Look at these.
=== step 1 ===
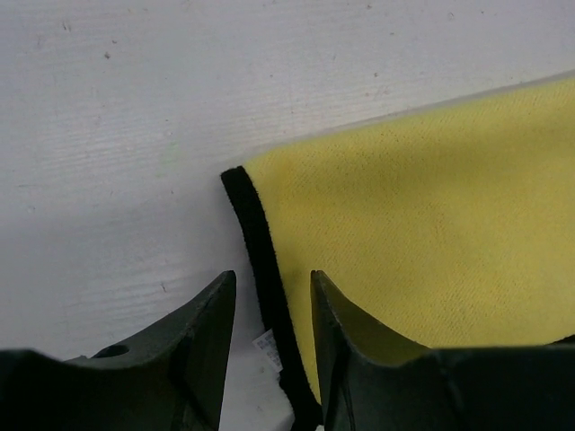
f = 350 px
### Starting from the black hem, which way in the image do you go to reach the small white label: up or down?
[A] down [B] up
A

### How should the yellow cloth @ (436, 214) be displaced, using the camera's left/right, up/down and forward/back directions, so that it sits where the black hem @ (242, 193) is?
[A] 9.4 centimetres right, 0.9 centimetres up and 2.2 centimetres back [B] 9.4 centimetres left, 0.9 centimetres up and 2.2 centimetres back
B

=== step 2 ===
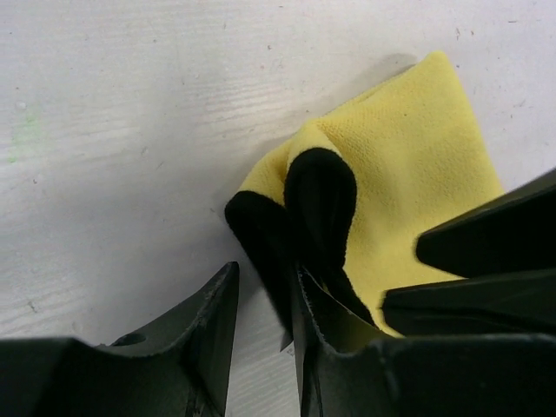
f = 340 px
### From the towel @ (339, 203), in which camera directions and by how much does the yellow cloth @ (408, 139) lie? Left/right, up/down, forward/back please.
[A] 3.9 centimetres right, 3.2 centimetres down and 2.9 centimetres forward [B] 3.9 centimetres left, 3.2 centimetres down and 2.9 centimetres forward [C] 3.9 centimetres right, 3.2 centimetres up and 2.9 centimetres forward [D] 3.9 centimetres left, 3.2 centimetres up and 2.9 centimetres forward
C

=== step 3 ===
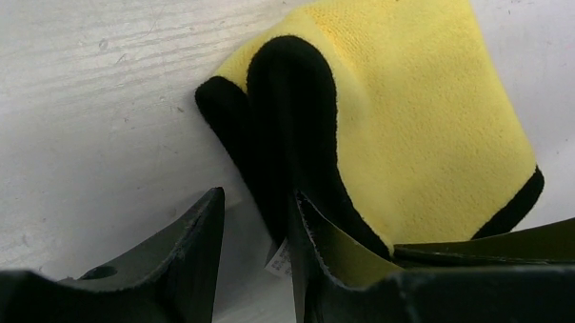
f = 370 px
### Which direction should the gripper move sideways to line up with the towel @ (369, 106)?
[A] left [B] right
B

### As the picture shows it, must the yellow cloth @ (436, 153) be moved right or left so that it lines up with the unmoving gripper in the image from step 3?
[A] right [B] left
B

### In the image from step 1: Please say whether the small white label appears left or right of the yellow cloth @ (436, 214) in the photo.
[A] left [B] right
A

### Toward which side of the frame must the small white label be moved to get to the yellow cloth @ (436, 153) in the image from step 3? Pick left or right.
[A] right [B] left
A

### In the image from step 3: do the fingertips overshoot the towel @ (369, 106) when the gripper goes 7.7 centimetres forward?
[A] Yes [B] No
A

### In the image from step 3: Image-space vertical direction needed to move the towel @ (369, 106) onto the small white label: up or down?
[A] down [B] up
A

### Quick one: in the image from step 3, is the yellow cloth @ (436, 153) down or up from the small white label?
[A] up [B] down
A

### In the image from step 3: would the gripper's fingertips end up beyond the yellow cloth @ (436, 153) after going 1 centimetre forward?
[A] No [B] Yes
A

